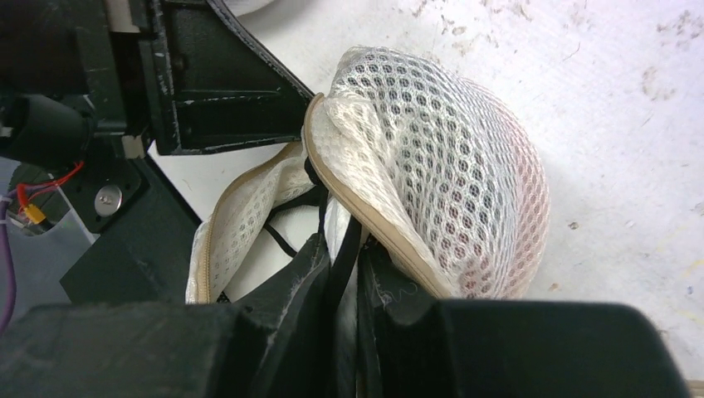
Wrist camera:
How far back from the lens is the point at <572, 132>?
about 24.8 centimetres
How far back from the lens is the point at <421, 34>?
about 29.1 centimetres
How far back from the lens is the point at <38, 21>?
about 12.6 centimetres
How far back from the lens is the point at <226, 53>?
about 15.7 centimetres
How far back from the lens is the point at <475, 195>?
about 12.0 centimetres
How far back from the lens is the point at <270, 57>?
about 16.5 centimetres
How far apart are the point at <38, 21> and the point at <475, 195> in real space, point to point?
about 16.4 centimetres
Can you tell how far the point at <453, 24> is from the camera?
about 28.6 centimetres
